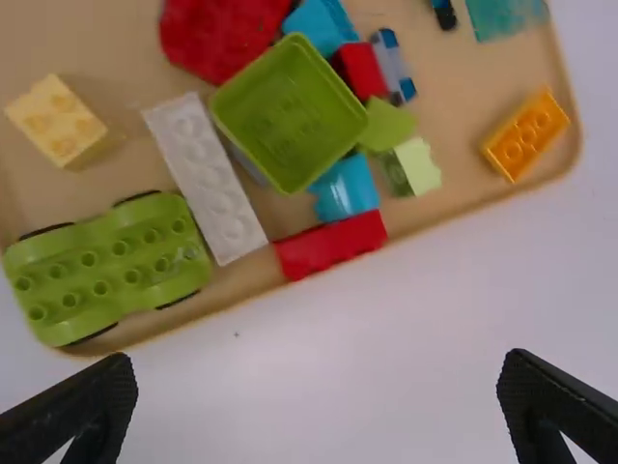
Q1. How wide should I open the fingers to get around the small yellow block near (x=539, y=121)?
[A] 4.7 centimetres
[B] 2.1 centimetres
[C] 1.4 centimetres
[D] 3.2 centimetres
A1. D

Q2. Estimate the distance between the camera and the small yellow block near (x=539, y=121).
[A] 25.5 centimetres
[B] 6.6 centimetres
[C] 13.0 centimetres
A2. A

